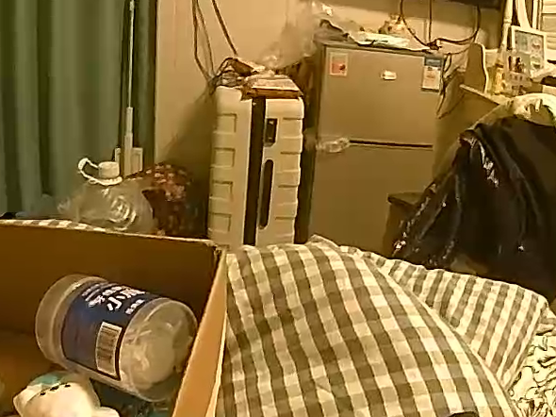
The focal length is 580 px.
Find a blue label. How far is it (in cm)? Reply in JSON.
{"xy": [117, 332], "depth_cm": 31.5}
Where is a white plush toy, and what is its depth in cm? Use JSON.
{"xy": [65, 408], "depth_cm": 31.0}
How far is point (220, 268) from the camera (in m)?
0.339
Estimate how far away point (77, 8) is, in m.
2.044
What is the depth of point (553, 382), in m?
0.460
